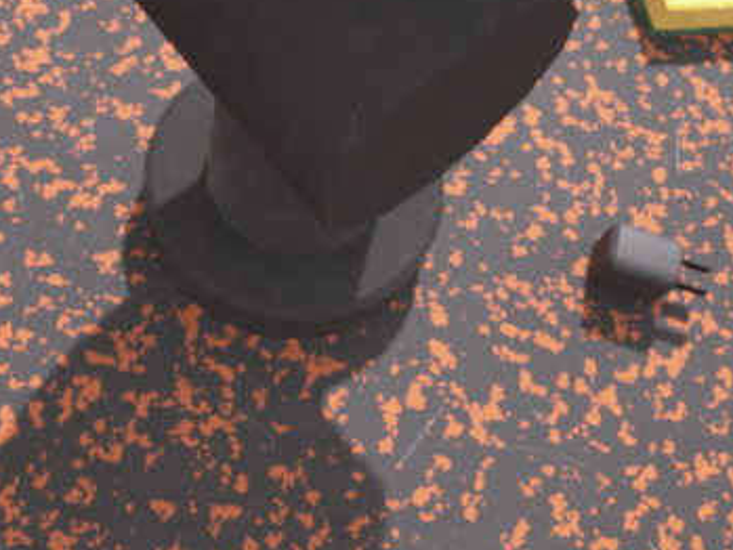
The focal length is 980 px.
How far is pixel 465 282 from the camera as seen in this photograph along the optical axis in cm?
49.6

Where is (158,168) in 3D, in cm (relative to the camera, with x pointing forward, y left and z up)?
(44.9, 9.7, 5.0)

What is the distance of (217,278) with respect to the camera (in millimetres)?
434

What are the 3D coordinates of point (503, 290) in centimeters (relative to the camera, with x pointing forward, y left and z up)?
(49.8, -6.7, -0.8)

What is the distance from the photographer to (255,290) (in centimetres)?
43.5

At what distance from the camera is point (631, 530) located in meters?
0.463

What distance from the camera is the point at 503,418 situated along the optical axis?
472mm

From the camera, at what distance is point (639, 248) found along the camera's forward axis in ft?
1.589

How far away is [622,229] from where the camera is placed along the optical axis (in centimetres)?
48.7

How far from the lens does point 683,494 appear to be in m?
0.475

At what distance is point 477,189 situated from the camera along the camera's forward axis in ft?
1.699
